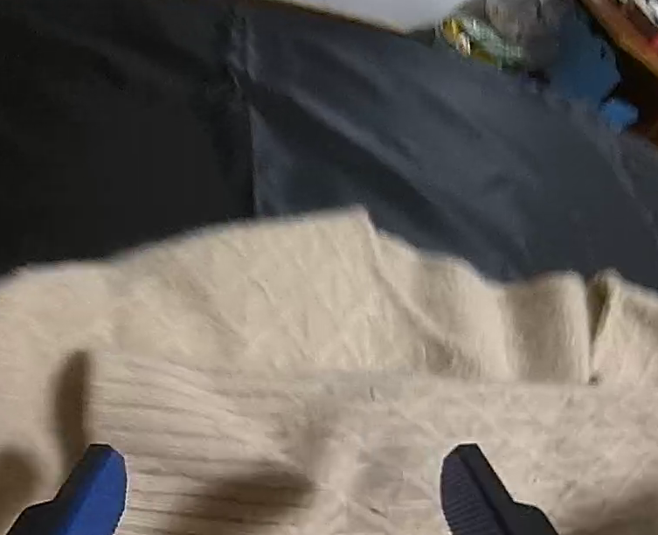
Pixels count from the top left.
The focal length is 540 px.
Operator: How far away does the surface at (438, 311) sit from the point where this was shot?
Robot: That's 21.7 cm.
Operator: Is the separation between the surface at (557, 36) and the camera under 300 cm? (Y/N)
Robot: Y
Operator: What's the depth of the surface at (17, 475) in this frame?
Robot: Roughly 12.2 cm.
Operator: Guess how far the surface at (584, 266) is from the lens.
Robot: Estimated at 29.3 cm.
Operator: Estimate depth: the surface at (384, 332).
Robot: Around 20.2 cm.
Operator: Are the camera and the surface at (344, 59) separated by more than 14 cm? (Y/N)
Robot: Y
